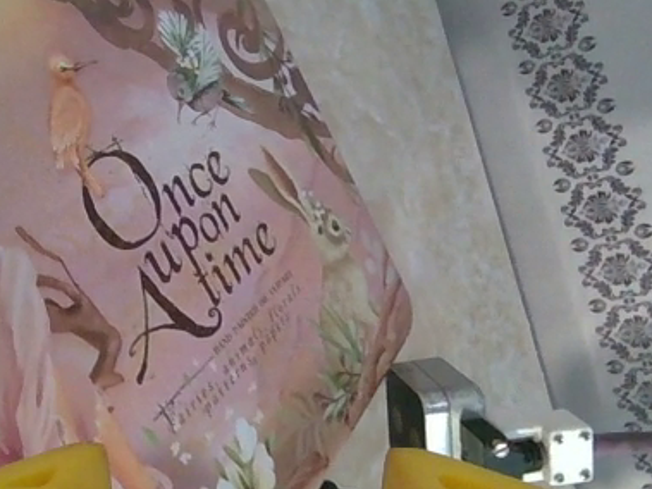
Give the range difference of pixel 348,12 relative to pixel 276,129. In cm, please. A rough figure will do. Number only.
26
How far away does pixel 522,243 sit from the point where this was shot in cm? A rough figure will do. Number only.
71
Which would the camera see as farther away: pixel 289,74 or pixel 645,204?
pixel 645,204
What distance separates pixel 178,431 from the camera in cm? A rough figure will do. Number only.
17
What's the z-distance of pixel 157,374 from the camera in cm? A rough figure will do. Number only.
17
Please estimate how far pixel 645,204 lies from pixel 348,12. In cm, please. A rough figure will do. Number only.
34
